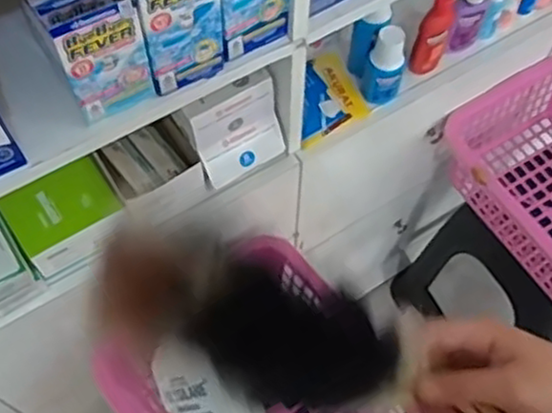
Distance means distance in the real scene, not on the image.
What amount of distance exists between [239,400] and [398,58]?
61.7 centimetres

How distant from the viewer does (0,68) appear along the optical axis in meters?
0.703

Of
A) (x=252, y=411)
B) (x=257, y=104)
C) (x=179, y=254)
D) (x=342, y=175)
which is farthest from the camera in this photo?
(x=342, y=175)

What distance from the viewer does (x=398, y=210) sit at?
1.413m

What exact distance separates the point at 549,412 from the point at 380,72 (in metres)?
0.585

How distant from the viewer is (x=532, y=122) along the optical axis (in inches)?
47.04

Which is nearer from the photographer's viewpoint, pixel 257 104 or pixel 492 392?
pixel 492 392

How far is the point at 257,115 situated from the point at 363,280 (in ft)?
2.535

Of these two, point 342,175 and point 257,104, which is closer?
point 257,104

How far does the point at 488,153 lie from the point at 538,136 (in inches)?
4.23

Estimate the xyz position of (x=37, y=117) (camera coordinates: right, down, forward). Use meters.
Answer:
(-0.233, -0.086, 0.692)

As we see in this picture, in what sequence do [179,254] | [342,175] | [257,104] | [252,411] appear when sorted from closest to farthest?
1. [179,254]
2. [252,411]
3. [257,104]
4. [342,175]

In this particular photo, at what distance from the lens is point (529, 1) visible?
3.275ft

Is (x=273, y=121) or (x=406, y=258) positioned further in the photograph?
(x=406, y=258)

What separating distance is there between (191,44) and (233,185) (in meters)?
0.268

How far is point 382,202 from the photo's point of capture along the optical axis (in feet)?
4.682

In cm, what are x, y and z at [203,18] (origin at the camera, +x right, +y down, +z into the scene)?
(-6.4, -16.9, 63.5)

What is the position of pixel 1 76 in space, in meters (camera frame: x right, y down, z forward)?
(-0.269, -0.127, 0.698)

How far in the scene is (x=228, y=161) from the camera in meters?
0.865

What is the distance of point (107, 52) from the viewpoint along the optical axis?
61.3cm

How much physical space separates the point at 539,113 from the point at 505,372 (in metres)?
0.911

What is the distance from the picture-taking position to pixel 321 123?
2.984 feet

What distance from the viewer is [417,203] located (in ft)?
4.515
